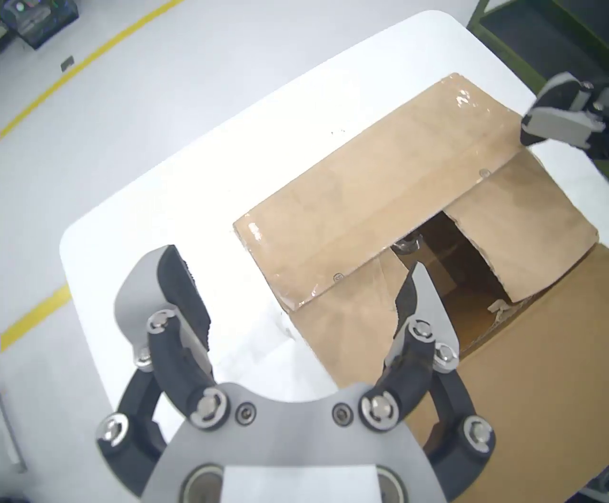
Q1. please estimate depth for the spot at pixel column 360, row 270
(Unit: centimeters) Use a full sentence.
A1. Seen from the camera, the spot at pixel column 360, row 270 lies at a depth of 21.1 cm.

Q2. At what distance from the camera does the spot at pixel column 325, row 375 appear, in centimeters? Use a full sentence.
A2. The spot at pixel column 325, row 375 lies at roughly 35.9 cm from the camera.

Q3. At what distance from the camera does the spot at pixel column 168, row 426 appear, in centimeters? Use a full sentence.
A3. The estimated depth of the spot at pixel column 168, row 426 from the camera is 37.4 cm.

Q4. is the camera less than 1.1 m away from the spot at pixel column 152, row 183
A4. yes

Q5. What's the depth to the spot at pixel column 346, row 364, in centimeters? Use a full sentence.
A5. From the viewpoint of this photo, the spot at pixel column 346, row 364 is 20.6 cm away.

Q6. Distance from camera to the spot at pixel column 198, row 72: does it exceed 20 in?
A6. yes

